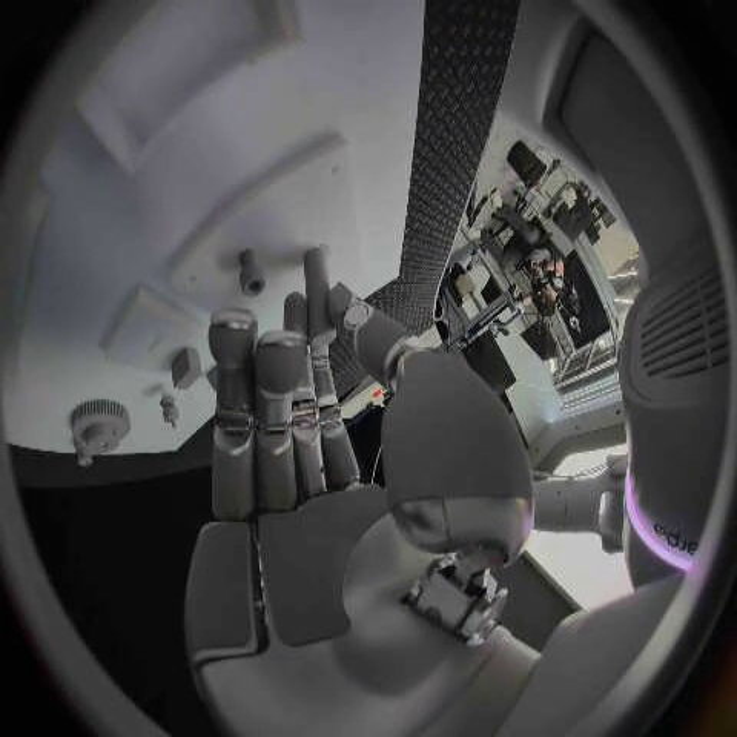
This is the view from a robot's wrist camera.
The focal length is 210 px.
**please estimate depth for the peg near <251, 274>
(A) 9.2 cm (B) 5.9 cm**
A

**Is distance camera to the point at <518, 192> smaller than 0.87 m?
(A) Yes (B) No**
B

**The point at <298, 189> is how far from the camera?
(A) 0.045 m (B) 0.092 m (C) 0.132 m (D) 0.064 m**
B

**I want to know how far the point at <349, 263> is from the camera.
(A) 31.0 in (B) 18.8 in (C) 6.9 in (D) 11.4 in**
C

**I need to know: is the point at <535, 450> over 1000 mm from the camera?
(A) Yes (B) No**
A

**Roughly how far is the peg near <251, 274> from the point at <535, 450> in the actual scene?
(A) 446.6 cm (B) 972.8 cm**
A

